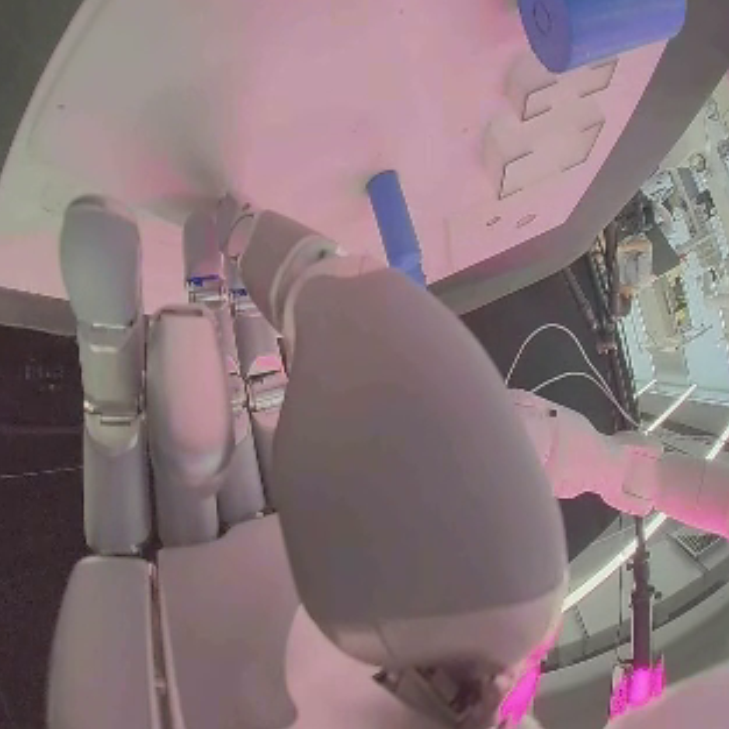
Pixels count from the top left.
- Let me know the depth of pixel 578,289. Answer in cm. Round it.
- Pixel 578,289 sits 73 cm from the camera.
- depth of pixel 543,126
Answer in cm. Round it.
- Pixel 543,126 sits 13 cm from the camera.
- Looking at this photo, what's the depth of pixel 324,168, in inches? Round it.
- Seen from the camera, pixel 324,168 lies at a depth of 6 in.
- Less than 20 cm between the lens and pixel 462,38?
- Yes.
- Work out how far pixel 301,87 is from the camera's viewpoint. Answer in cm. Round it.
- The distance between the lens and pixel 301,87 is 9 cm.
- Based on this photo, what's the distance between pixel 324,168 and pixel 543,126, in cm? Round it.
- The estimated distance from pixel 543,126 to pixel 324,168 is 12 cm.
